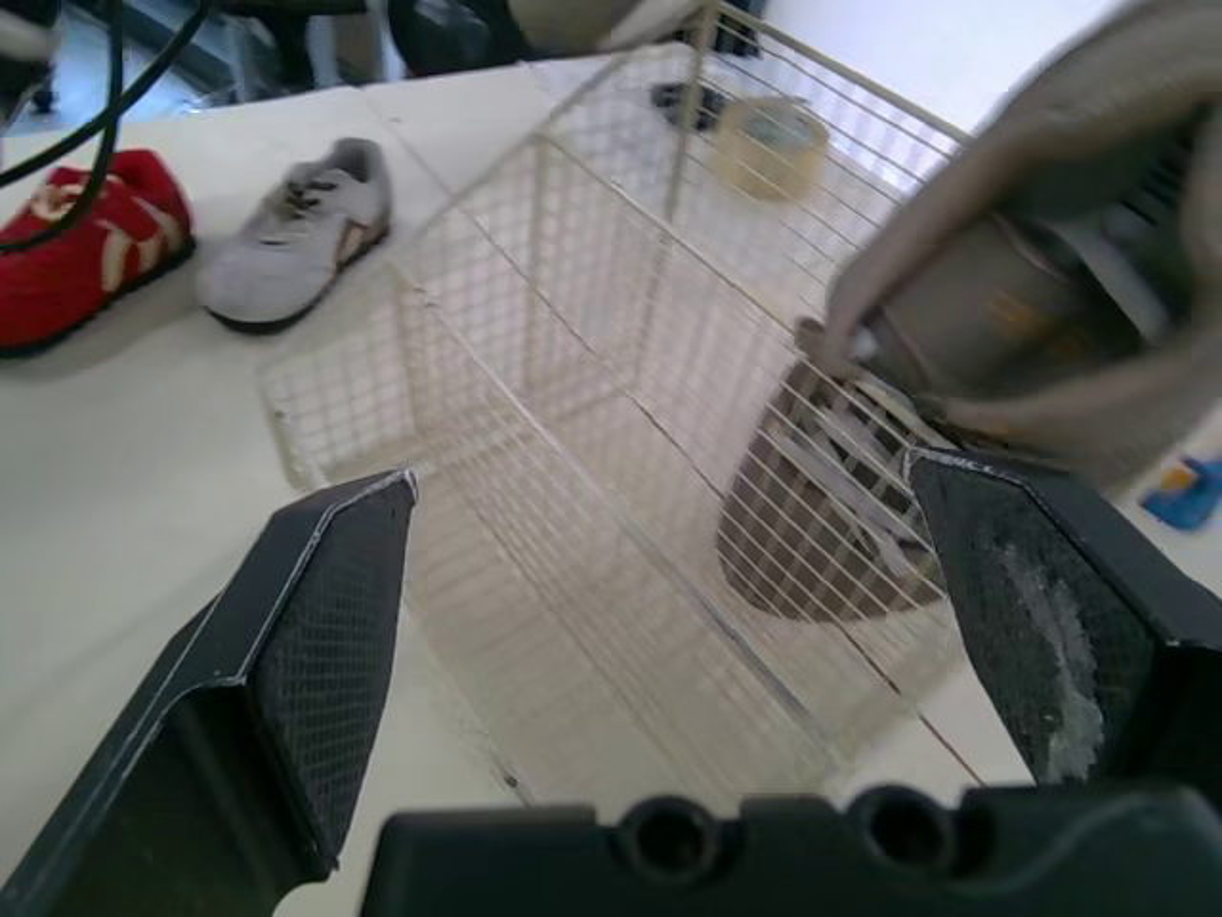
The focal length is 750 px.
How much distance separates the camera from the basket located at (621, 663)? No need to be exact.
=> 36 cm
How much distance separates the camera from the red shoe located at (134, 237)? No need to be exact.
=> 44 cm
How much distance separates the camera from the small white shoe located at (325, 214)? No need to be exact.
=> 47 cm
